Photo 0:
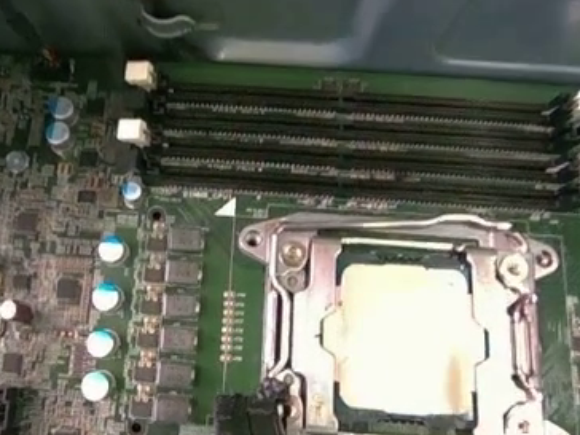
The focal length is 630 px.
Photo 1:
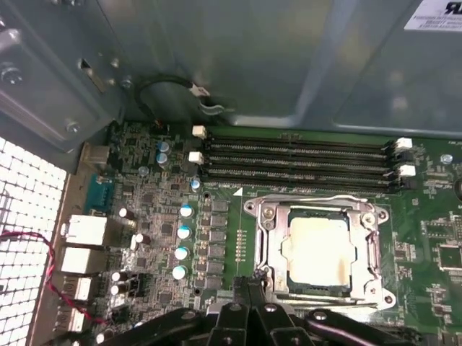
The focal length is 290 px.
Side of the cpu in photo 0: right.
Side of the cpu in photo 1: right.
